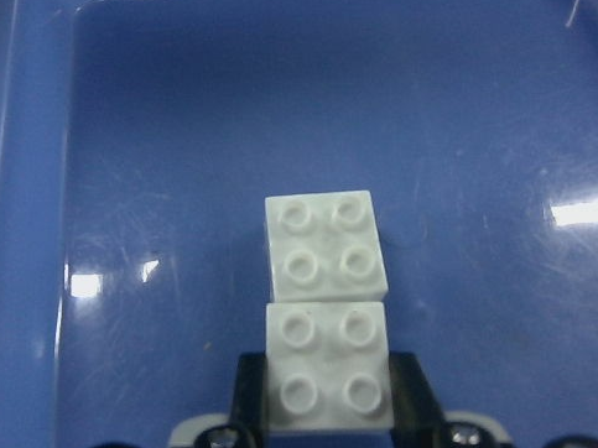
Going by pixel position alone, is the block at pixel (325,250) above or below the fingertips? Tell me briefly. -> The block at pixel (325,250) appears above the fingertips in the image.
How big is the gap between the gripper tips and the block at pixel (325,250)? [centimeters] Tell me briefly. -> Estimated at 4.0 centimeters.
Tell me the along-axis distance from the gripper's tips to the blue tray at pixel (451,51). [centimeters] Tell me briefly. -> Still 7.9 centimeters.
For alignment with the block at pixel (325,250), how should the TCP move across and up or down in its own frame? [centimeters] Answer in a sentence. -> Go 0.1 centimeters left and 3.9 centimeters up.
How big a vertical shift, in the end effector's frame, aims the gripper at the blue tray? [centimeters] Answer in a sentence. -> Move 10.4 centimeters up.
